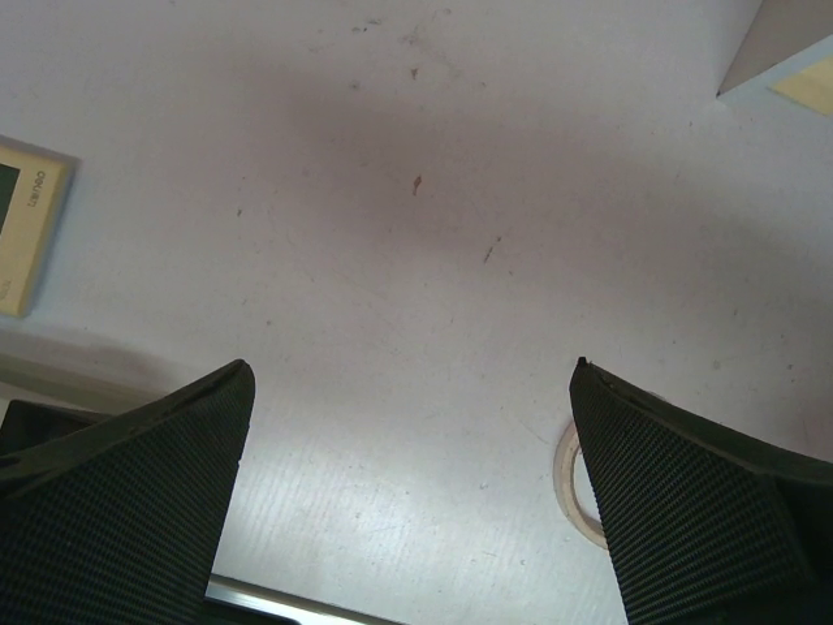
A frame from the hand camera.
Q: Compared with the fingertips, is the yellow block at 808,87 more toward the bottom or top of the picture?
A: The yellow block at 808,87 is nearer the top of the picture than the fingertips.
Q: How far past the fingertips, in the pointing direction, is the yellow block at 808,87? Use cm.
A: Something like 23.8 centimetres.
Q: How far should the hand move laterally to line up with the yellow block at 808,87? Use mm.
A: Close to 255 millimetres right.
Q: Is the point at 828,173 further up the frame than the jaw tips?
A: Yes.
